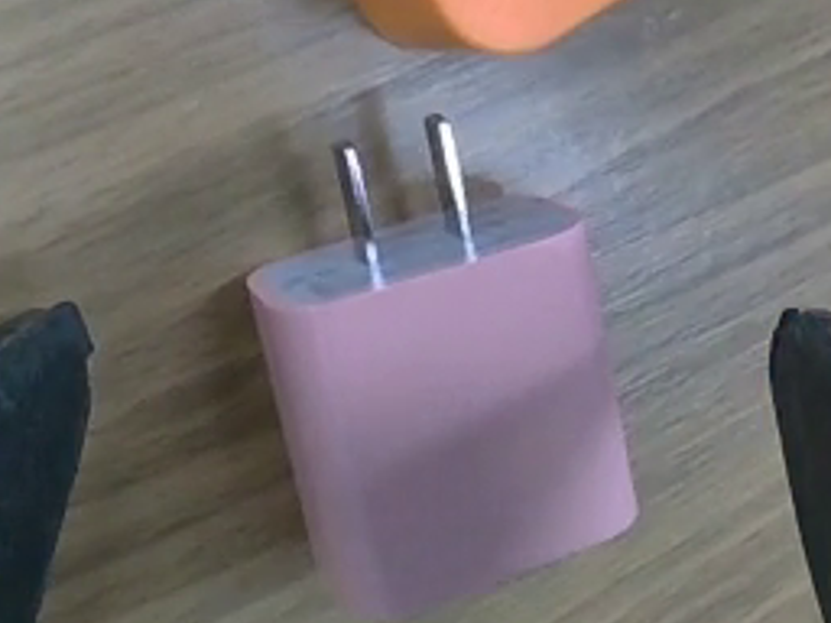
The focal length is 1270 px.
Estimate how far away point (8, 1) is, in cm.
15.3
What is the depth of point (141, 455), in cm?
16.7
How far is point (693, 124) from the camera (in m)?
0.190
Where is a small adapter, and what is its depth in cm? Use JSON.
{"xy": [439, 348], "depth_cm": 15.1}
